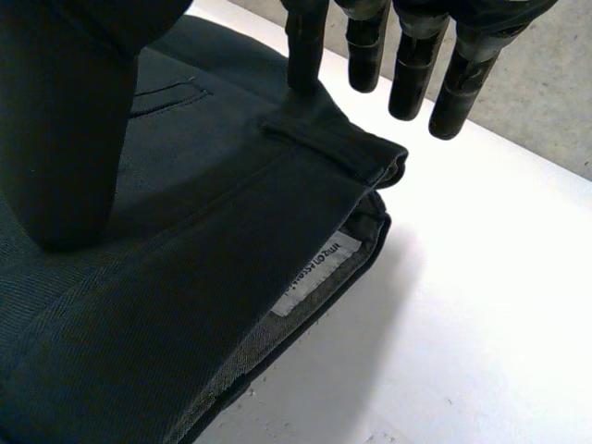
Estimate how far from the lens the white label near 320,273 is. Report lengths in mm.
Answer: 169
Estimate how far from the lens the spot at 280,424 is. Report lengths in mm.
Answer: 117
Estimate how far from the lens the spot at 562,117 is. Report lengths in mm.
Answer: 503
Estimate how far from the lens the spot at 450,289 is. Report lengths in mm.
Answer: 197
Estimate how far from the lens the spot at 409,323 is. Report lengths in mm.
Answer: 169
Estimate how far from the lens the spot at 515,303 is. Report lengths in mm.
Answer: 206
